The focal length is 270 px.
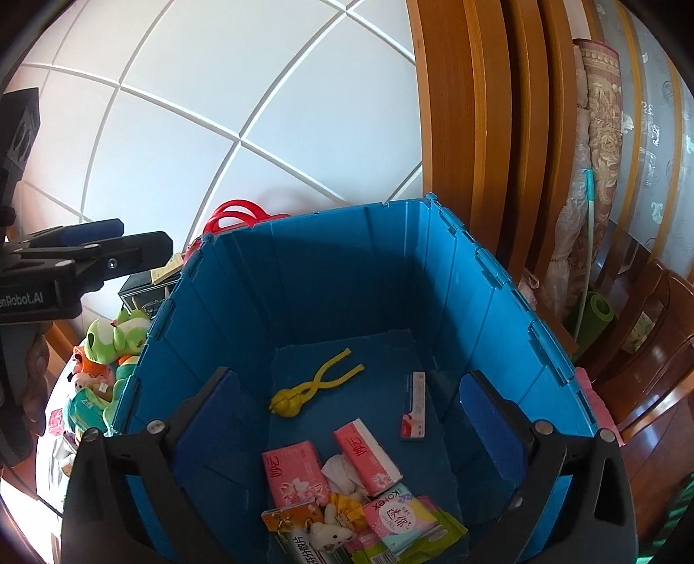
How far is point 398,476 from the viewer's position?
28.9 centimetres

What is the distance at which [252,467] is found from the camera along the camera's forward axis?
342 millimetres

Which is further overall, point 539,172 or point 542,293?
point 542,293

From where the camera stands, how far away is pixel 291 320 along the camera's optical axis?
0.56 meters

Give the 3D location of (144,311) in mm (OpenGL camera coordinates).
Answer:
(-564, -49, -589)

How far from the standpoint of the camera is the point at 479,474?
0.26m

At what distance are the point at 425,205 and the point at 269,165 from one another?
403 millimetres

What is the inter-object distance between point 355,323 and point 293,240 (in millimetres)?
230

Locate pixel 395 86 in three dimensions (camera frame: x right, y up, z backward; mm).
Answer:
(120, 505, -499)

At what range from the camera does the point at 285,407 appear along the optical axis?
45.9 centimetres

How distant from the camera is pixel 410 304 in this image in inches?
21.66

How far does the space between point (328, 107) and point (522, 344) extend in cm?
61.3

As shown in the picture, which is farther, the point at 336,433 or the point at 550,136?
the point at 550,136

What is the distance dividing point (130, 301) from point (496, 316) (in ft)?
2.81

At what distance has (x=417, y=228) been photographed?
45.2 cm

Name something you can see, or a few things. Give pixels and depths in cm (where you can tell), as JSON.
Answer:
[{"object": "white panelled wall", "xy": [217, 109], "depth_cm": 46.3}, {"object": "blue plastic box", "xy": [347, 278], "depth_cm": 50.5}, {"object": "white crumpled cloth", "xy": [343, 473], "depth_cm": 33.6}, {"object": "green plush frog", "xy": [117, 334]}]

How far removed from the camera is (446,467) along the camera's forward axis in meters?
0.35

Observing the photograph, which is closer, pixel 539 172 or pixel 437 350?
pixel 437 350
